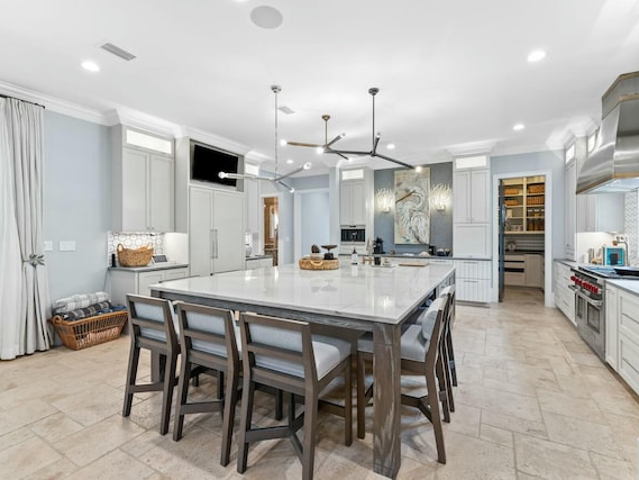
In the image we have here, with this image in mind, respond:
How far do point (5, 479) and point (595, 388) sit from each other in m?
3.93

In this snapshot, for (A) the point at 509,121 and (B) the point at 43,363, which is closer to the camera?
(B) the point at 43,363

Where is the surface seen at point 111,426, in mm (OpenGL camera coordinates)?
(-1333, -1196, -2121)

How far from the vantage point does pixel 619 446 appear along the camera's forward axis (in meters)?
1.90

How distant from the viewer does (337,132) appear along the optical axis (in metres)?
4.90

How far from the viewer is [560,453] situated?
1.85m

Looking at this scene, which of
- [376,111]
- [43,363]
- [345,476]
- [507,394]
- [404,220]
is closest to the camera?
[345,476]

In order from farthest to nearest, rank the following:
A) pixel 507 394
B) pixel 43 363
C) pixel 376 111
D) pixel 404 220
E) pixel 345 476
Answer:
pixel 404 220, pixel 376 111, pixel 43 363, pixel 507 394, pixel 345 476

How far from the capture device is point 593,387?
2678 millimetres

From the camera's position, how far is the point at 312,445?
62.1 inches

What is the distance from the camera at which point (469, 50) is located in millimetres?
2726

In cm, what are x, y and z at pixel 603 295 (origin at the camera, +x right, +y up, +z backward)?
(273, -53, -317)

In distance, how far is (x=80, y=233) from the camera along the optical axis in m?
3.98

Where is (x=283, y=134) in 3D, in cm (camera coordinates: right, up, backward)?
(-54, 160, -499)

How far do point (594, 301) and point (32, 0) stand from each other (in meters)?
5.26

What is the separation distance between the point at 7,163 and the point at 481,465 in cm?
473

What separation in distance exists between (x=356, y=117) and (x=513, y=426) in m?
3.60

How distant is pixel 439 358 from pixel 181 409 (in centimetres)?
162

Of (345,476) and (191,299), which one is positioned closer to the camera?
(345,476)

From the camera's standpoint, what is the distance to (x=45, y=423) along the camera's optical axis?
7.12 ft

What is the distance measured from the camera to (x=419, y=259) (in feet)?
19.7

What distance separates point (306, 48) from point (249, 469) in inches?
116

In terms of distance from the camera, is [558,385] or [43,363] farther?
[43,363]
